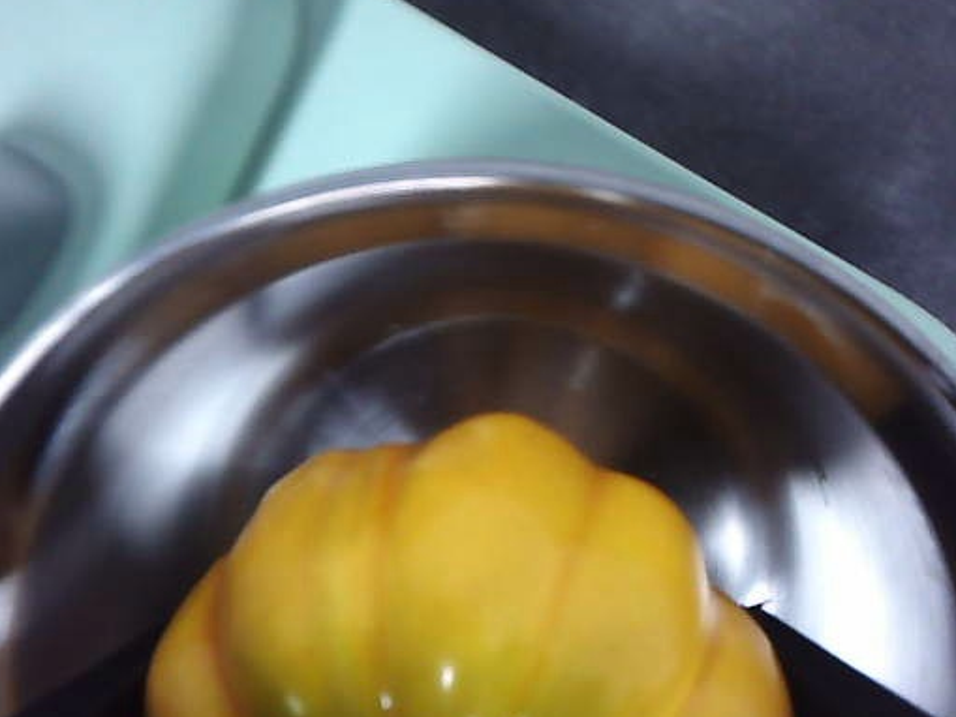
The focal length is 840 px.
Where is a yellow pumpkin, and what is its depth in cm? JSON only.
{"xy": [468, 633], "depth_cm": 7.5}
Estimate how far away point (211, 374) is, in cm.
14.5
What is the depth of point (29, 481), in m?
0.127
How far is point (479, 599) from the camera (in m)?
0.077
